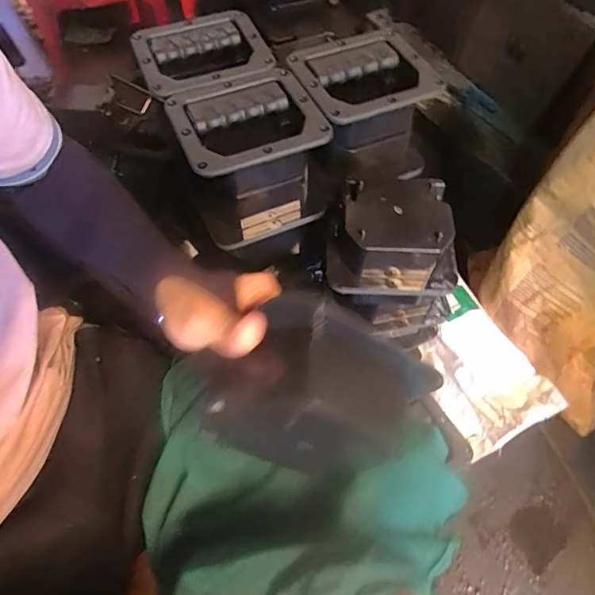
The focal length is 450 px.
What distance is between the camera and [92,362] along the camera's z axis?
482mm

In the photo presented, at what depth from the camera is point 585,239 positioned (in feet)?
2.33

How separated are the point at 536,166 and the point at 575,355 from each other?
1.815 ft

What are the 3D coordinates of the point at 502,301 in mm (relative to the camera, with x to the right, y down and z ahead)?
(379, 7, 836)

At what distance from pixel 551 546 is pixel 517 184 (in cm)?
79.7

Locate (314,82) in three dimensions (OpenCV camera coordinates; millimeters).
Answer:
(20, -246, 520)

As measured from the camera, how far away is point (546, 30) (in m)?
1.13

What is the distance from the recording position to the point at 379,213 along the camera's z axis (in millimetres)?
499

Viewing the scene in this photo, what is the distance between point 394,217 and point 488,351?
17.19 inches

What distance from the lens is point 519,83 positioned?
4.167ft

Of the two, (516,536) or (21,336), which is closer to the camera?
(21,336)

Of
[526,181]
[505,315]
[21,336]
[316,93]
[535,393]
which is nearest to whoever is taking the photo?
[21,336]

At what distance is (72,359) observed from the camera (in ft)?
1.56

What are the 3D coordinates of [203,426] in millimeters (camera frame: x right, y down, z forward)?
(-80, 110, 386)

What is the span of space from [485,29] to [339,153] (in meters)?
1.03

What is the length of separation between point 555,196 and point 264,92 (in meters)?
0.50

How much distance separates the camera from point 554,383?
0.80 metres

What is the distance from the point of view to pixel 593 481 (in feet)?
2.68

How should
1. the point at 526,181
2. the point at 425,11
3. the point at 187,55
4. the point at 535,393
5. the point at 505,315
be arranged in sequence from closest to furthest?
the point at 187,55
the point at 535,393
the point at 505,315
the point at 526,181
the point at 425,11

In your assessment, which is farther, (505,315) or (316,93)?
(505,315)

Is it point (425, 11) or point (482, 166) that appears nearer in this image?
point (482, 166)

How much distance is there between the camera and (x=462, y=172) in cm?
121.9

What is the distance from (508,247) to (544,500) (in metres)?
0.46
